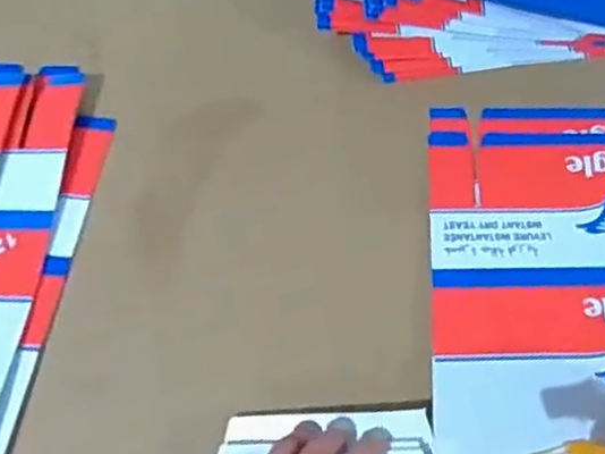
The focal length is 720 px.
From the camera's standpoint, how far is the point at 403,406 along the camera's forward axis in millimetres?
416

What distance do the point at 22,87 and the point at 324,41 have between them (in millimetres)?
193

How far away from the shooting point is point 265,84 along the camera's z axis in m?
0.488

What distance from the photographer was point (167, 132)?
0.487m

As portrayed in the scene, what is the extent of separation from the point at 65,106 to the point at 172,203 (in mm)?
96

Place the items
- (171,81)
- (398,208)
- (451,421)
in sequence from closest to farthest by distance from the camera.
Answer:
1. (451,421)
2. (398,208)
3. (171,81)

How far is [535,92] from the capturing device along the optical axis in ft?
1.561

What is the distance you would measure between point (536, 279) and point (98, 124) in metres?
0.292

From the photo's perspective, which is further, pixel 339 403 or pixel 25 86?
pixel 25 86

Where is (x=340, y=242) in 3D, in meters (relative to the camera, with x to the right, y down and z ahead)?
(0.025, 0.009, 0.454)

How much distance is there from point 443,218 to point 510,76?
0.117 m

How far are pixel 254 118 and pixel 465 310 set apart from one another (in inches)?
7.13

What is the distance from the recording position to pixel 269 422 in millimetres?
425

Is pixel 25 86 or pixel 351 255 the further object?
pixel 25 86

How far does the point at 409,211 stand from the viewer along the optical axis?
449 mm

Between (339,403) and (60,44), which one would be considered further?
(60,44)

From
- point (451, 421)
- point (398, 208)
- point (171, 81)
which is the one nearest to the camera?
point (451, 421)

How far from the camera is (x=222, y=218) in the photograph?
466 millimetres

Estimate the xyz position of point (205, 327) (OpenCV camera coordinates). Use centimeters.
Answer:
(-5.2, 5.5, 45.2)

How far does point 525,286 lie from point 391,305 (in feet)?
0.264

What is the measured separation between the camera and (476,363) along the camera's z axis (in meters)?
0.417

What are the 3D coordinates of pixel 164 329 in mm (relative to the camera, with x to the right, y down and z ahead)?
(-74, 55, 452)

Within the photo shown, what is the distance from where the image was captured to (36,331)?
17.95 inches
